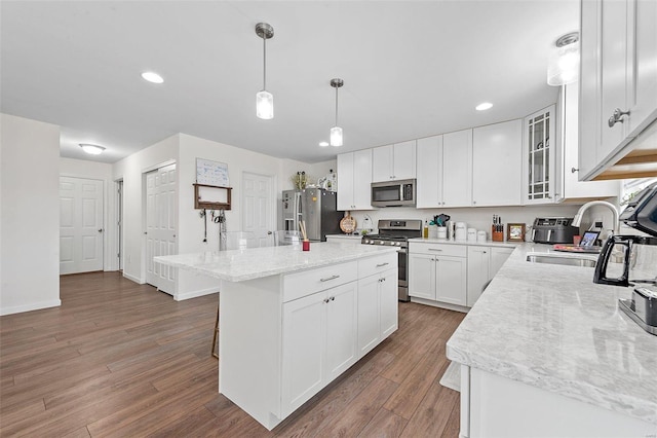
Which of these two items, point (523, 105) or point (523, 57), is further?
point (523, 105)

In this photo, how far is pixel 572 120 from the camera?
2.21m

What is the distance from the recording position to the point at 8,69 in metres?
2.24

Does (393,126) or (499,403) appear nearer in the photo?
(499,403)

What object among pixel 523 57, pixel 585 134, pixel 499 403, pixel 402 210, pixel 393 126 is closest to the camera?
pixel 499 403

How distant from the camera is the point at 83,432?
147cm

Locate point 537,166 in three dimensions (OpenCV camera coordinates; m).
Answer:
(2.32, -0.59, 2.97)

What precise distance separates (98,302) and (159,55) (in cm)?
347

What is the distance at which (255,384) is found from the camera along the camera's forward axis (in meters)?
1.55

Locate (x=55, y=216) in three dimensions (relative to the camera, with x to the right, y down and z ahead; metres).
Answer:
(-3.57, -0.03, 3.51)

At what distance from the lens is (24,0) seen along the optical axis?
153 centimetres

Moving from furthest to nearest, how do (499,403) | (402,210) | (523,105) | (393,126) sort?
(402,210), (393,126), (523,105), (499,403)

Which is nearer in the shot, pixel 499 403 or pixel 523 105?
pixel 499 403

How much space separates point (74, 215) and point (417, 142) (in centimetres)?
687

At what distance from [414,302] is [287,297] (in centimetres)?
281

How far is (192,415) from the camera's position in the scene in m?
1.58

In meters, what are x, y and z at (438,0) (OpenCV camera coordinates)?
(0.62, -1.23, 1.52)

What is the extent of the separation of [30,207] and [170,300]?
202 cm

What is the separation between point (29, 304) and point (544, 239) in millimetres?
6071

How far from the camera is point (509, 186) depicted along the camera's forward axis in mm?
3254

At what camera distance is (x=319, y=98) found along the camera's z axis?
2.71 m

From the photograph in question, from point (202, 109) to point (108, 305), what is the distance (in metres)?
2.87

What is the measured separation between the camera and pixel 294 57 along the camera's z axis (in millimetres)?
2023
